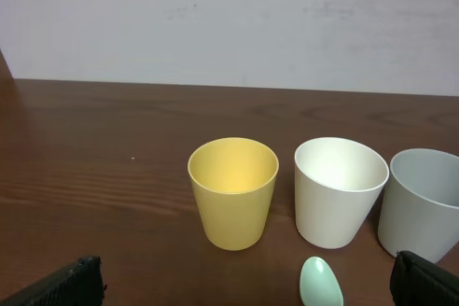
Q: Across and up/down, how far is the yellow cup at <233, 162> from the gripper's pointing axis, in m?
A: 0.007 left / 0.057 down
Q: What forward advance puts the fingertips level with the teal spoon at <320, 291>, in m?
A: 0.099
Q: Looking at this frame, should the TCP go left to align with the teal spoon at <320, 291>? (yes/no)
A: No.
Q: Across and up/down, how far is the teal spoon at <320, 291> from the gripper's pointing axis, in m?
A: 0.064 right / 0.125 down
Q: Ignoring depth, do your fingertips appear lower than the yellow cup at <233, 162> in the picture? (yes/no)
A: Yes.
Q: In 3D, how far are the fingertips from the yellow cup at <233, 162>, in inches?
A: 7.9
